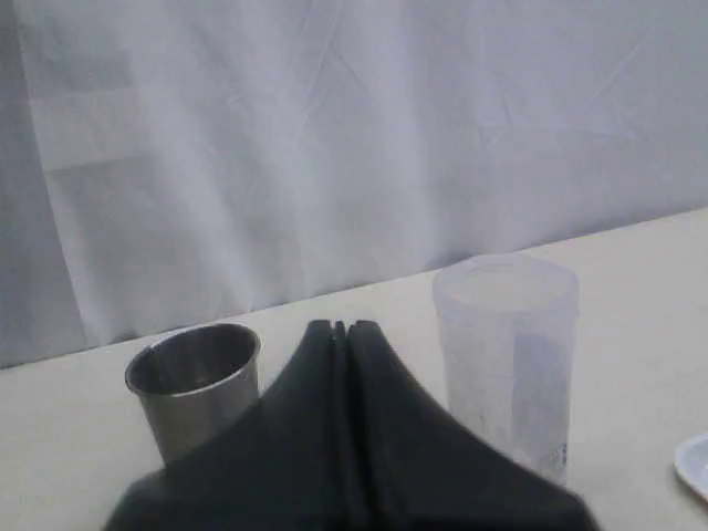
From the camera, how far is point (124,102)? 580 millimeters
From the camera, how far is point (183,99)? 597 millimeters
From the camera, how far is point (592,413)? 425 millimeters
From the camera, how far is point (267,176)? 650 millimeters
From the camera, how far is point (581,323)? 545 millimeters
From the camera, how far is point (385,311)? 637 millimeters
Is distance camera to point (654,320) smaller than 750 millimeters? yes
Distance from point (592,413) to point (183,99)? 499 millimeters
